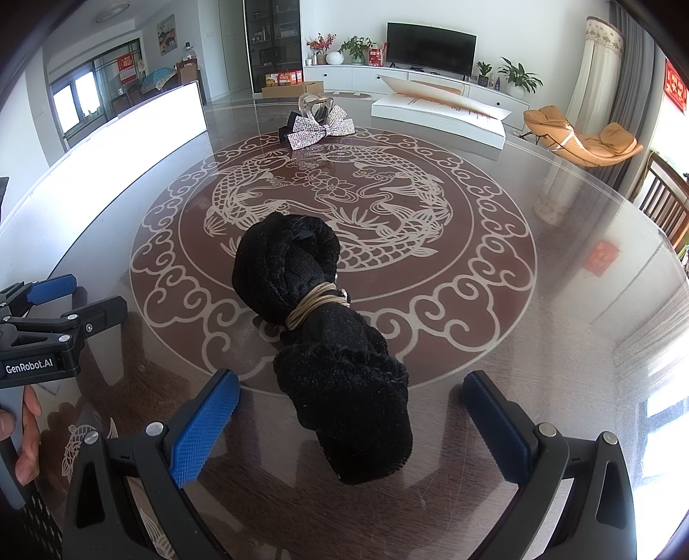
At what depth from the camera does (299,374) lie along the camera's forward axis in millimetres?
72

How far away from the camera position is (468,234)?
0.177m

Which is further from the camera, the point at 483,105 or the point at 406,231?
the point at 483,105

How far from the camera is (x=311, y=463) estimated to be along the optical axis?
9.5 centimetres

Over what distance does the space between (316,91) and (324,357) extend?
10.154 ft

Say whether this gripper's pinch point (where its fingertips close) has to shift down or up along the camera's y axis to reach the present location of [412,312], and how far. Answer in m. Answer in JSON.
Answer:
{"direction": "up", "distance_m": 0.028}

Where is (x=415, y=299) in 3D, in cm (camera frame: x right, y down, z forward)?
(3.7, 0.2, 14.4)

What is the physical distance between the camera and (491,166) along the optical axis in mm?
255

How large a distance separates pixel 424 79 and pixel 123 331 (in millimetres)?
2835

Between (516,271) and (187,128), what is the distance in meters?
0.493

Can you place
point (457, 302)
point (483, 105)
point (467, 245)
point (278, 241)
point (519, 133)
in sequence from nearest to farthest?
point (278, 241)
point (457, 302)
point (467, 245)
point (483, 105)
point (519, 133)

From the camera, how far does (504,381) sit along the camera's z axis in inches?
4.48

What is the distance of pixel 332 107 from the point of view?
0.254m

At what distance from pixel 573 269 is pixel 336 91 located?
306.9 cm

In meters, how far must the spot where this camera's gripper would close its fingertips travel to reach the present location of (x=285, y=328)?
0.038

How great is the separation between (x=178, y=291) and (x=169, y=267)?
30 millimetres

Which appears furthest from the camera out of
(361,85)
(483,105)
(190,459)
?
(361,85)

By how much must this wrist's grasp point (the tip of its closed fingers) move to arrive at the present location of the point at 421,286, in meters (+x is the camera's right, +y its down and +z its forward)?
(0.041, -0.042, 0.020)

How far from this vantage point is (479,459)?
0.304ft

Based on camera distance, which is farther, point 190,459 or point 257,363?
point 257,363

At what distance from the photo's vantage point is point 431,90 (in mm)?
317

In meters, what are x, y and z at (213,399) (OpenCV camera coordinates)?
(-0.051, 0.039, 0.087)

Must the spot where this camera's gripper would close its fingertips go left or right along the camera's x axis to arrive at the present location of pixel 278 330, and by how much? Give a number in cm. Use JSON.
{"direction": "left", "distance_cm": 3.7}

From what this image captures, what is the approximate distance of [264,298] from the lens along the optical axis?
0.321ft

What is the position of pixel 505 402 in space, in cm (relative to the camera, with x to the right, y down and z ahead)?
(5.8, 3.9, 8.0)

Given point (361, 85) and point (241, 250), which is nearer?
point (241, 250)

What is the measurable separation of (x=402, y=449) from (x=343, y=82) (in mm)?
3118
